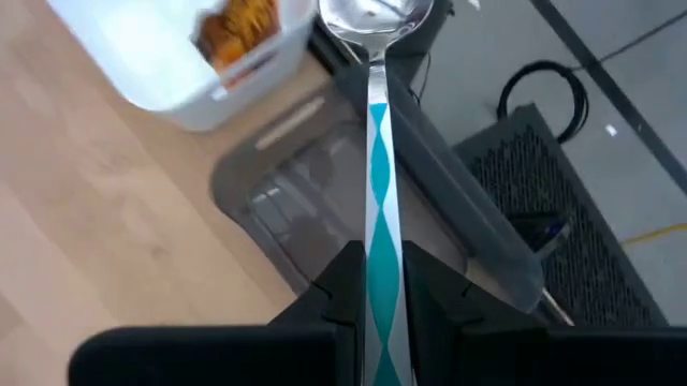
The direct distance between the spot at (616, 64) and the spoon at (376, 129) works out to 1.692m.
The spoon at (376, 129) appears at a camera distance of 0.123m.
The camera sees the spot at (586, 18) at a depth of 1.355m.
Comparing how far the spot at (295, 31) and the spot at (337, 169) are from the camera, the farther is the spot at (337, 169).
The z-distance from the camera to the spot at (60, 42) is 0.274m.
